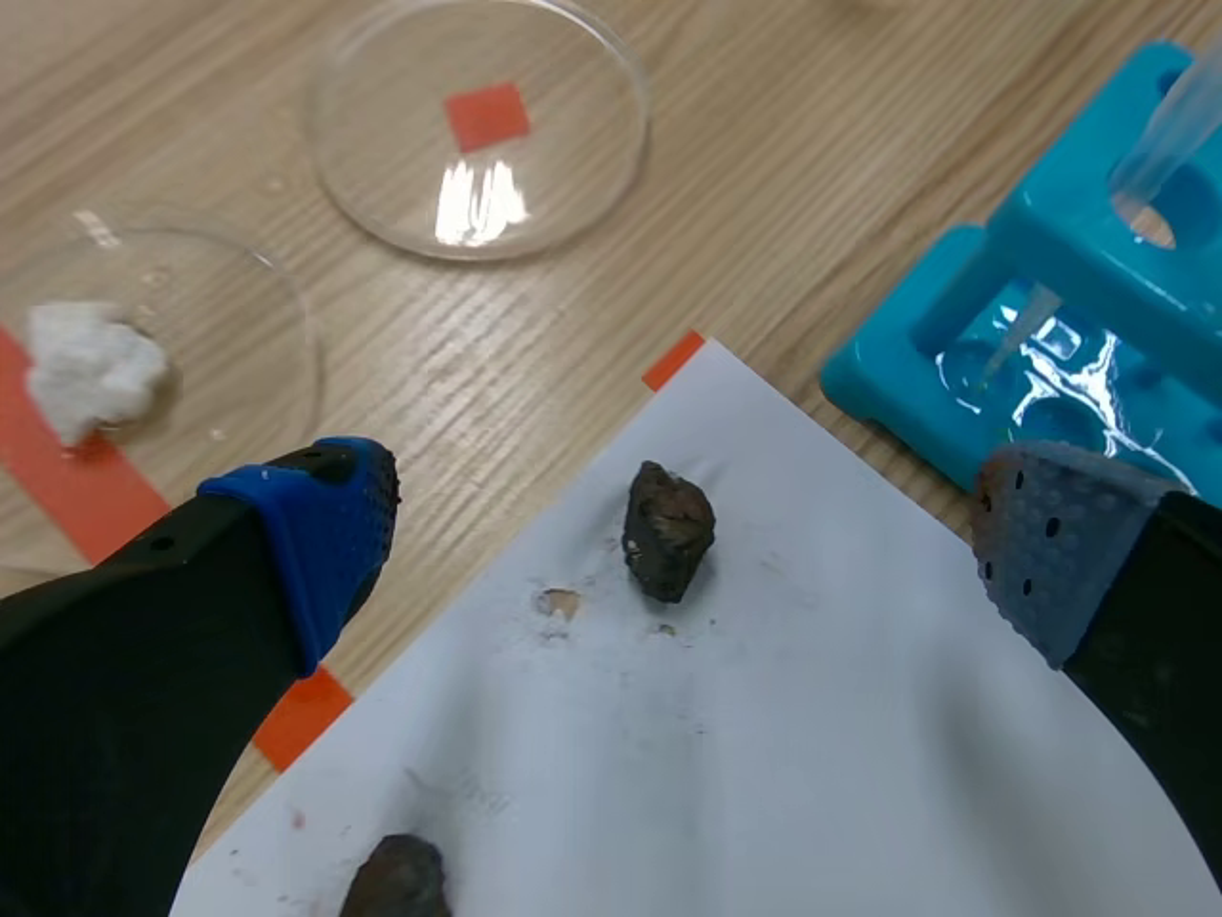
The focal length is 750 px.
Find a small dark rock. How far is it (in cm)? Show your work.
Pixel: (669, 532)
Edge pixels: (635, 579), (689, 482)
Apparent size = √((689 - 635)² + (579 - 482)²) = 111 px
Real size ≈ 2.4 cm
Distance from the camera = focal length · real size / apparent size = 750 · 2.4 / 111 = 16.2 cm
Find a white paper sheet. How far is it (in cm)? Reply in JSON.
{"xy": [804, 765], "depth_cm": 15.4}
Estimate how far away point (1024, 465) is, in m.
0.10
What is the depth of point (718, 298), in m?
0.19
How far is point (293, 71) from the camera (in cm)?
21.1
